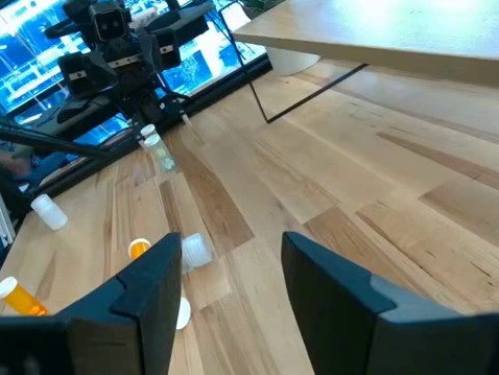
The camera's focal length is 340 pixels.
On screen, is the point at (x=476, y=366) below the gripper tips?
Yes.
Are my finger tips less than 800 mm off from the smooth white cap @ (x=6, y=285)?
Yes.
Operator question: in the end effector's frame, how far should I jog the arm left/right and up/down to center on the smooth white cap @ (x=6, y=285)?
Left by 239 mm and down by 184 mm.
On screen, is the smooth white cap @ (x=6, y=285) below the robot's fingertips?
Yes.
